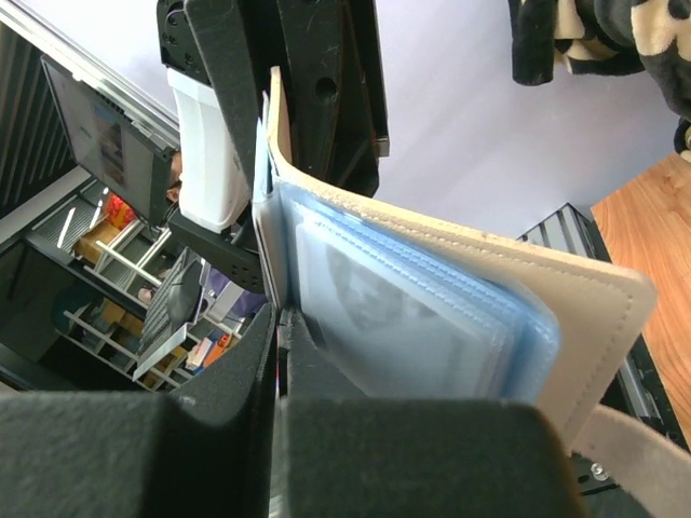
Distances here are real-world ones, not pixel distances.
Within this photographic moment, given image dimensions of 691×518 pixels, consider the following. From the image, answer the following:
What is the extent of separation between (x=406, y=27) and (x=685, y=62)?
0.294m

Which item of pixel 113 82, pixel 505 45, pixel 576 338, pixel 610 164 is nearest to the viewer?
pixel 576 338

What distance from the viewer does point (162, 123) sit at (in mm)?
707

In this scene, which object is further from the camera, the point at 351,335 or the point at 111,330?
the point at 111,330

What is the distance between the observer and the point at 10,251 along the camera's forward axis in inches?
154.05

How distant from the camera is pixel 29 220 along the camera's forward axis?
13.028ft

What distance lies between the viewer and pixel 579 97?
23.50 inches

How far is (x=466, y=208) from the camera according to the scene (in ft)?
2.396

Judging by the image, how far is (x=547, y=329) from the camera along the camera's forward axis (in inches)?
3.70

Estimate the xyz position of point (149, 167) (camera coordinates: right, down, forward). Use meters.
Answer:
(-0.279, -0.130, 0.634)

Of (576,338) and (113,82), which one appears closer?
(576,338)

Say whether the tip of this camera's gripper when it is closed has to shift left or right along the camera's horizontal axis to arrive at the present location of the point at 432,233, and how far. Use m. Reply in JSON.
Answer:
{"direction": "right", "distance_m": 0.038}

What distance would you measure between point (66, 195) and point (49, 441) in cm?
499.1

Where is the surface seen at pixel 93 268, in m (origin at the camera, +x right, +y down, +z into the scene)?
(-2.367, 0.087, 4.139)

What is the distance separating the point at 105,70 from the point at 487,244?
771 millimetres

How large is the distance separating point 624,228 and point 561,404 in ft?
1.797

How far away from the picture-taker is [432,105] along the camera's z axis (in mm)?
640

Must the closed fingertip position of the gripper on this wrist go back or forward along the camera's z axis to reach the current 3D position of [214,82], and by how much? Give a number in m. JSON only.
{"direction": "forward", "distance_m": 0.027}

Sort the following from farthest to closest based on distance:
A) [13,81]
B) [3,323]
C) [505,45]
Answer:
[3,323] > [13,81] > [505,45]

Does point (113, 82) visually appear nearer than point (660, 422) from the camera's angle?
No

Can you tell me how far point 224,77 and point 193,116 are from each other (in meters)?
0.180

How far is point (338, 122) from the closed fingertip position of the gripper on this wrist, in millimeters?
94

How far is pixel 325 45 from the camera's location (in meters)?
0.166

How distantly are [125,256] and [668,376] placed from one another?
4397 mm

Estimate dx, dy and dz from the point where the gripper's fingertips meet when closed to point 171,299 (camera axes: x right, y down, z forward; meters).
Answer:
(-0.213, 0.035, 0.452)

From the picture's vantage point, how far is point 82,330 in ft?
13.824

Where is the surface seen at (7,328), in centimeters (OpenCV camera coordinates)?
(-310.4, 64.1, 395.5)
